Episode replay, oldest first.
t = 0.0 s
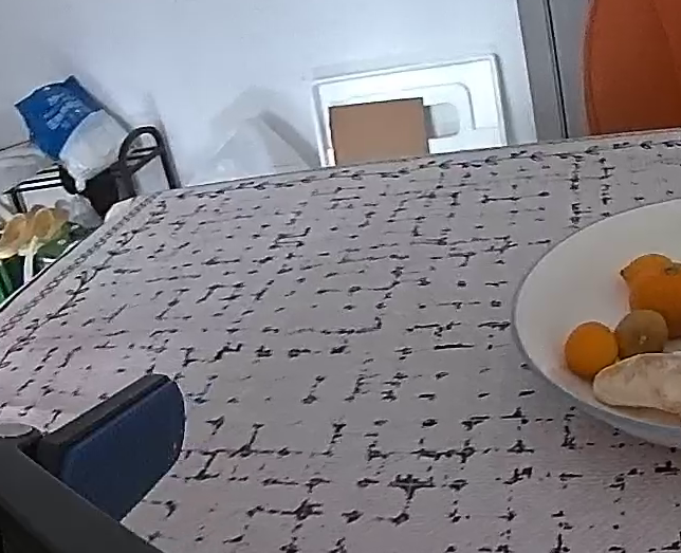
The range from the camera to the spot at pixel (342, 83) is 193 centimeters.
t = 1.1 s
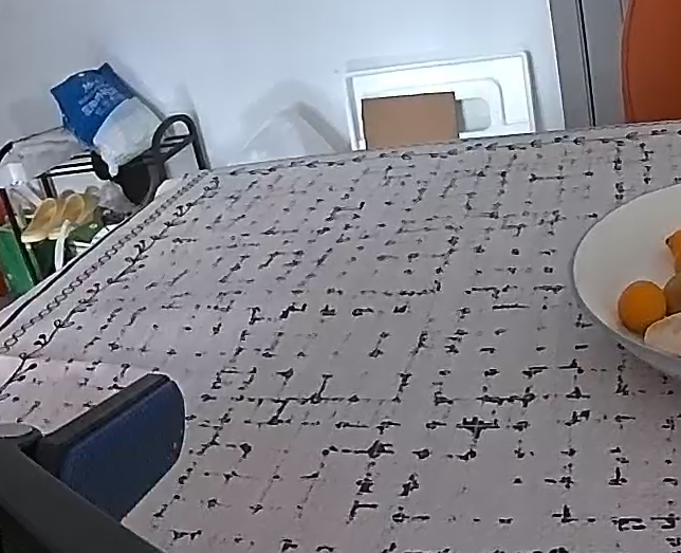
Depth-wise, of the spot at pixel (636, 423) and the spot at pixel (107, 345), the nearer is the spot at pixel (636, 423).
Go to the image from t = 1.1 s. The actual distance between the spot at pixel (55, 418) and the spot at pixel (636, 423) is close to 31 centimeters.
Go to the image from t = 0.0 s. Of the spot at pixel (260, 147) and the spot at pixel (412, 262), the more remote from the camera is the spot at pixel (260, 147).
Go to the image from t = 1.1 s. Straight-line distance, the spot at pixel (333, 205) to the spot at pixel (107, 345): 23 centimeters.
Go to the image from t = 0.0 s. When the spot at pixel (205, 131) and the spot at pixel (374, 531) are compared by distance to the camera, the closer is the spot at pixel (374, 531).
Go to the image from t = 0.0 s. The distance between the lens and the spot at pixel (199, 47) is 201 centimeters.
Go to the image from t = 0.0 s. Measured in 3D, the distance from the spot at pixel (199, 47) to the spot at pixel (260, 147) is 36 centimeters.
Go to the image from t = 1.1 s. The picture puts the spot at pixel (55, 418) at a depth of 43 centimeters.
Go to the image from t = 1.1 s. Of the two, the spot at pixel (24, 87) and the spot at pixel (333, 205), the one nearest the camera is the spot at pixel (333, 205).
